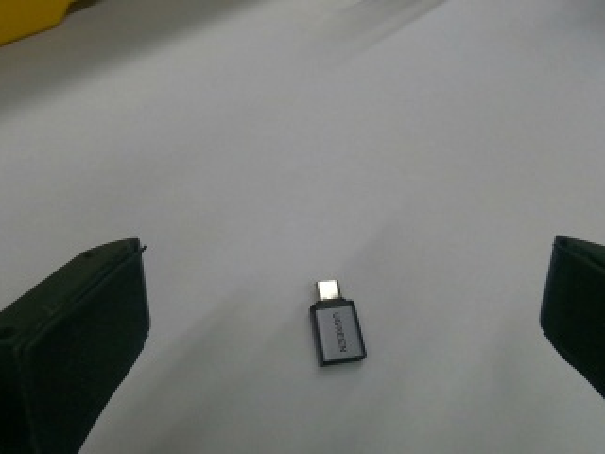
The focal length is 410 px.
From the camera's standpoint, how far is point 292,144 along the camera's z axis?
0.173m

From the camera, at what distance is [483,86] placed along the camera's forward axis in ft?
0.694

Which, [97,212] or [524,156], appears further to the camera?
[524,156]

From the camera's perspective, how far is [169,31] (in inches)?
7.98

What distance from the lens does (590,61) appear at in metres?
0.237

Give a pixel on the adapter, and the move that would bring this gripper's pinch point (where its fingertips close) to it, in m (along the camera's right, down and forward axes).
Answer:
(337,324), offset (0.002, 0.023, 0.015)

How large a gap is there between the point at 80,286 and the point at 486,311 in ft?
0.422

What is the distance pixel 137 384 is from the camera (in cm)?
11.7

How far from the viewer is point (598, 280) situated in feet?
0.249

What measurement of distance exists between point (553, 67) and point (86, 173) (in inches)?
9.62

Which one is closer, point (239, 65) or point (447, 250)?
point (447, 250)

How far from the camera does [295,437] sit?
115 mm

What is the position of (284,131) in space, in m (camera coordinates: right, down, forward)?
(-0.008, -0.041, 0.177)

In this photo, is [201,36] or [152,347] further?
[201,36]

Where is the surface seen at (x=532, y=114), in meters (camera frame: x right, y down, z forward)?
(0.115, -0.056, 0.205)

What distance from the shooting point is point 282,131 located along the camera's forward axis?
17.7 centimetres

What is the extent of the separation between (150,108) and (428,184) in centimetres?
12.2

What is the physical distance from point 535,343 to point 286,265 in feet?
0.294
